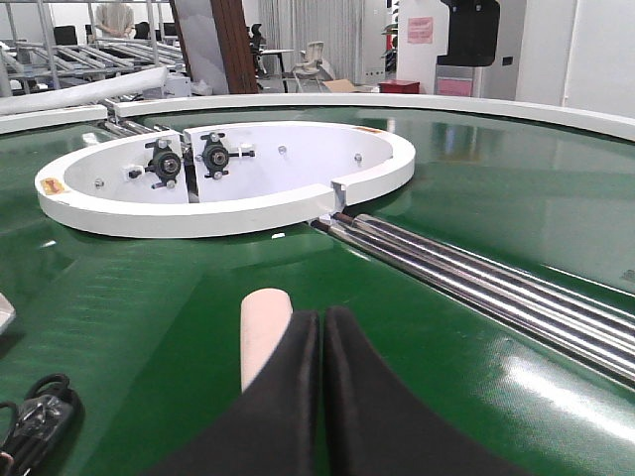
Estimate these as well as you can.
- What's the camera's distance to the brown post at (236, 45) (centimetres)?
= 202.6
- Report the depth value at the white wall at (595, 51). (Unit: centimetres)
= 311.9
- Quick one: depth of the spot at pixel (584, 112) (centimetres)?
= 121.5
- What's the z-distance of the spot at pixel (190, 301) from the camera (centimetres)?
= 48.6
- Need depth of the spot at pixel (231, 30) from the camera. (Unit: centimetres)
= 199.8
- Please tell me whether the spot at pixel (444, 240) or the spot at pixel (483, 391) is farther from the camera.
= spot at pixel (444, 240)
- what depth is the spot at pixel (455, 225) at
(Unit: centimetres)
= 65.9
